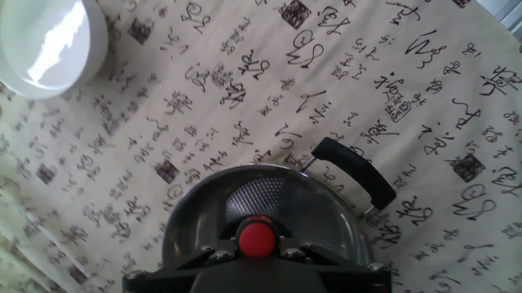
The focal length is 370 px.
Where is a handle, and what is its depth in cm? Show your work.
Location: (330, 151)
Endpoints: (320, 142), (391, 201)
Size in pixels = sqrt((391 - 320)^2 + (201 - 142)^2) = 92 px
True size ≈ 10.2 cm
Distance = focal length * true size / size in pixels = 370 * 10.2 / 92 = 41.0 cm
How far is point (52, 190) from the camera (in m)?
0.649
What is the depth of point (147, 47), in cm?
55.6
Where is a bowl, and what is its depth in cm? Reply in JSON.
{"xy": [53, 29], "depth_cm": 55.9}
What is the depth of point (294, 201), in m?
0.548
